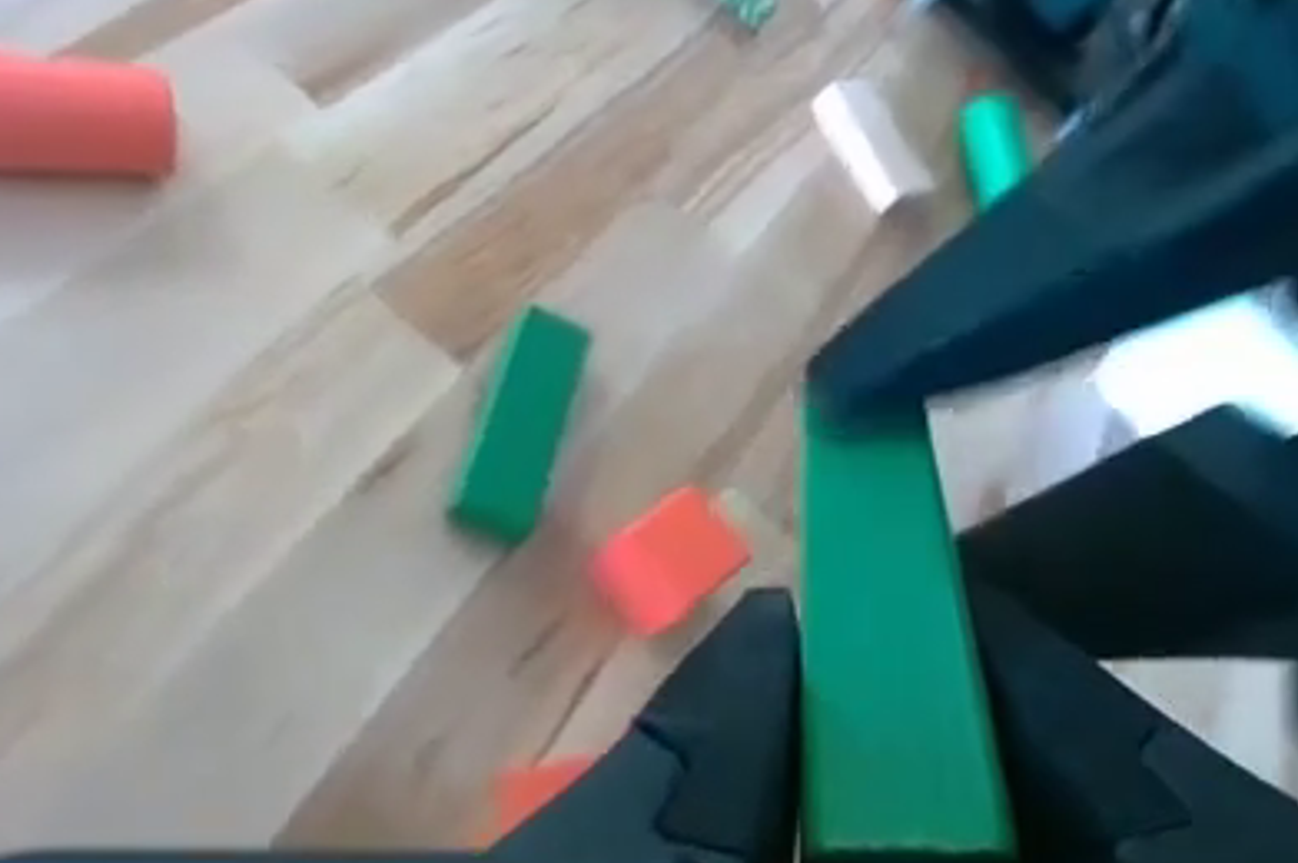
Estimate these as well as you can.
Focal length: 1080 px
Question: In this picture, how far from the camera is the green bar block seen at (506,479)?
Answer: 31.3 centimeters

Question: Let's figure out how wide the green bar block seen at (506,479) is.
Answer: 2.3 centimeters

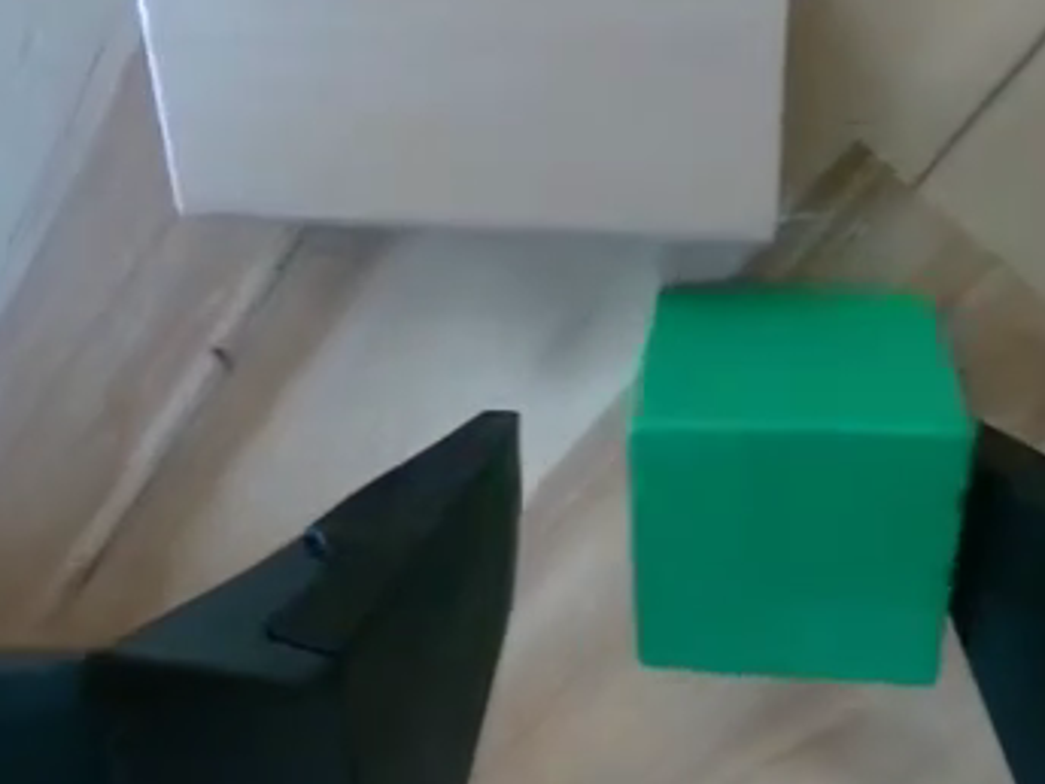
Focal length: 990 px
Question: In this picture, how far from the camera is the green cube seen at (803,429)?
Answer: 8.6 centimeters

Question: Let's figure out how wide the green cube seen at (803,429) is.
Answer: 3.0 centimeters

